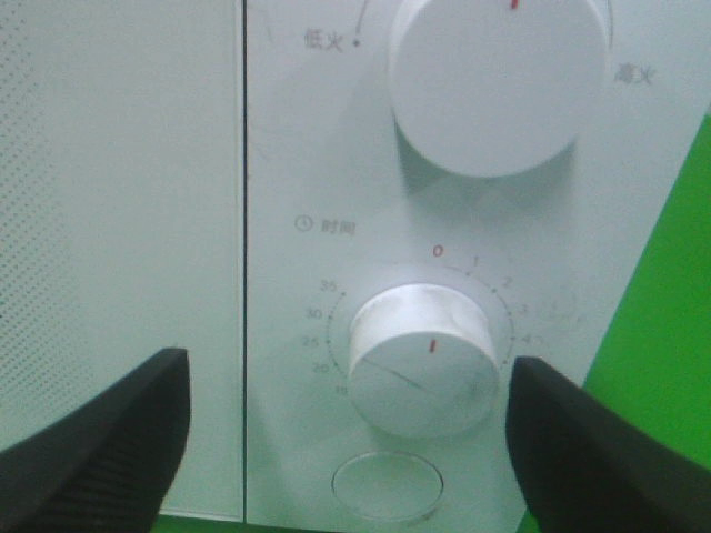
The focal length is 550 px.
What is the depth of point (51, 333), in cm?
15.3
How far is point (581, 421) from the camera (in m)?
0.096
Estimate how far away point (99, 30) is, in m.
0.112
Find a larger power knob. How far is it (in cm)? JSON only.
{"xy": [494, 78], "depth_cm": 9.6}
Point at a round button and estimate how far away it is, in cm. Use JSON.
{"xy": [388, 486], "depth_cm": 17.8}
